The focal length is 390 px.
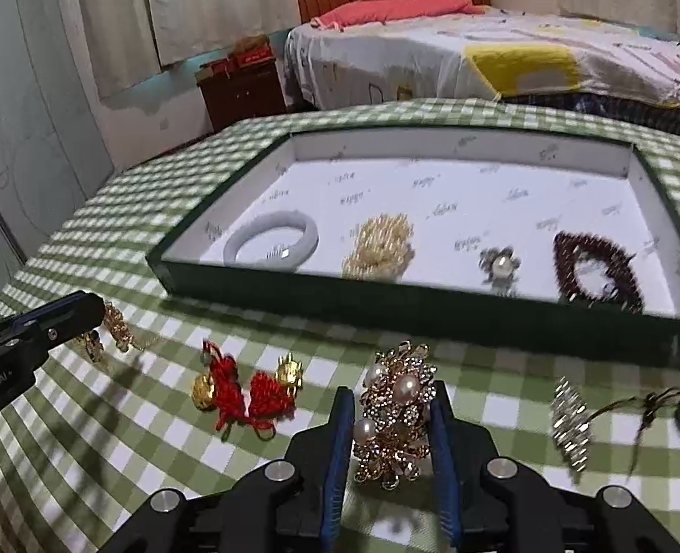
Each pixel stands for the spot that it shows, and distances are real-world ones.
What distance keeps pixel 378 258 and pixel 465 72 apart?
0.437 metres

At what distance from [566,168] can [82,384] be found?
41.1 cm

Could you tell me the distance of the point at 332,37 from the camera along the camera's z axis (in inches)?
48.27

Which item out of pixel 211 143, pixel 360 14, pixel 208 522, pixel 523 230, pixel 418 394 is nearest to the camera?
pixel 208 522

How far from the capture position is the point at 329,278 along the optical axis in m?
0.174

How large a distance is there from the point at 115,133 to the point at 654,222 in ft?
9.261

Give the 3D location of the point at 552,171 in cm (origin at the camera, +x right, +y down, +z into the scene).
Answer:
(17.5, -9.1, 27.7)

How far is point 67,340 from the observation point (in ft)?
0.509

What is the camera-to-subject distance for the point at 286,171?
0.374 meters

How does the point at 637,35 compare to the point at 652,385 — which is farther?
the point at 637,35

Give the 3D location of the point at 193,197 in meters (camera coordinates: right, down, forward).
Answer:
(-0.160, -0.087, 0.390)

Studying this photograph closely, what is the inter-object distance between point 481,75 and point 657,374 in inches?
19.86

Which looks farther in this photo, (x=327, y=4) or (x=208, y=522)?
(x=327, y=4)

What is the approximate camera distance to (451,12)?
5.764 feet

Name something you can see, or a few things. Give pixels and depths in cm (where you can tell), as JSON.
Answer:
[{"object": "green tray", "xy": [432, 308], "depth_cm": 16.3}, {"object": "dark red bead bracelet", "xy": [596, 269]}, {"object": "crystal clip", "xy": [569, 424], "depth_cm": 12.2}, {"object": "pale jade bangle", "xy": [272, 246]}, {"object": "small pearl flower brooch", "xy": [500, 267], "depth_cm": 19.0}]

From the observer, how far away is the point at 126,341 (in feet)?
0.646

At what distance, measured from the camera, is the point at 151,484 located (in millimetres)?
148

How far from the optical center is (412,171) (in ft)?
1.038
